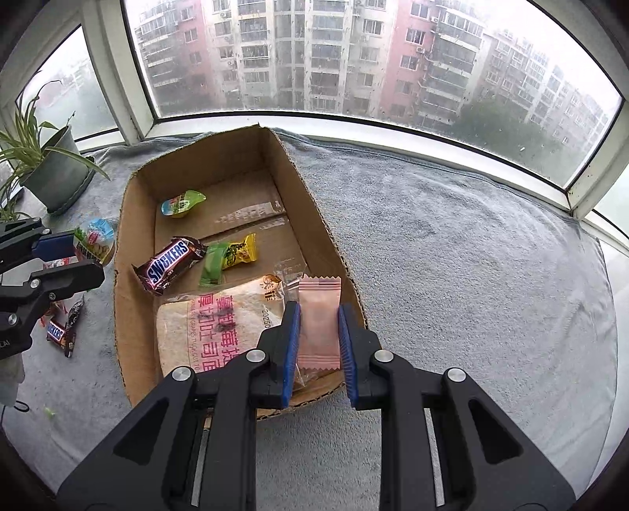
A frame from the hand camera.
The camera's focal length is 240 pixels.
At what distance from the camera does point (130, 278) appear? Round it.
Approximately 16 cm.

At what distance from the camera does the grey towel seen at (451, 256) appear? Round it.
Approximately 23 cm.

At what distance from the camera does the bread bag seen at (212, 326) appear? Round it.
Approximately 15 cm.

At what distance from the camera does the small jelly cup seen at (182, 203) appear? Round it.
Approximately 22 cm.

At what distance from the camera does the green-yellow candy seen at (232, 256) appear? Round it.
Approximately 21 cm.

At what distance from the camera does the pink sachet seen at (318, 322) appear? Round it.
Approximately 11 cm.

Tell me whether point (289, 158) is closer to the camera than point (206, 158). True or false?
True.

